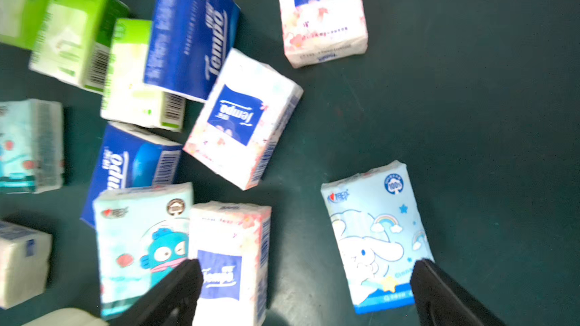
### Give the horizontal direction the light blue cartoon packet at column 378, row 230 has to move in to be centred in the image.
left

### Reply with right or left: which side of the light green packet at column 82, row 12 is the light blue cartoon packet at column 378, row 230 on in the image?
right

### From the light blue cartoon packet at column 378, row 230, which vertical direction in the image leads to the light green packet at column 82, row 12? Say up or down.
up

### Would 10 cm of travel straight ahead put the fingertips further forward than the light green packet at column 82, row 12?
no

